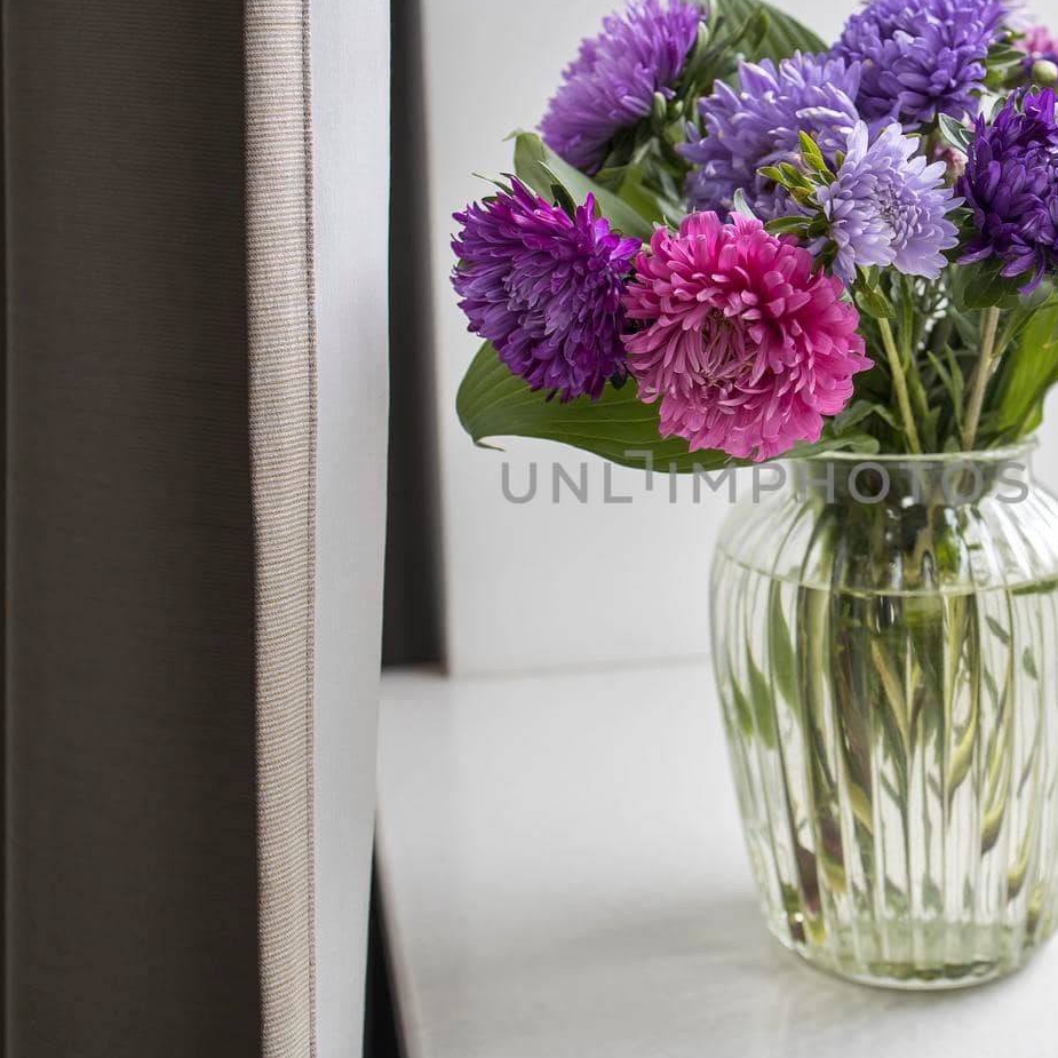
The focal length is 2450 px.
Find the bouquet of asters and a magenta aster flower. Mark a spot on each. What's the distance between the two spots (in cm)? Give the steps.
Bouquet of asters: pixel (885, 380), depth ≈ 92.4 cm
Magenta aster flower: pixel (739, 337), depth ≈ 80.0 cm
Difference across the image ≈ 5.5 cm
Depth difference = 92.4 - 80.0 = 12.4 cm
Distance = √(difference across the image² + depth difference²) = √(5.5² + 12.4²) = 13.6 cm
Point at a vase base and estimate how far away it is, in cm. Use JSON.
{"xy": [916, 956], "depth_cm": 95.7}
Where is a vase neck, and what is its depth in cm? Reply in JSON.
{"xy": [913, 477], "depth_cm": 91.7}
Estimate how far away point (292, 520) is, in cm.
81.9
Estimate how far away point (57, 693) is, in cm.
85.9
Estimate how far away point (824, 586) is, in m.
0.929
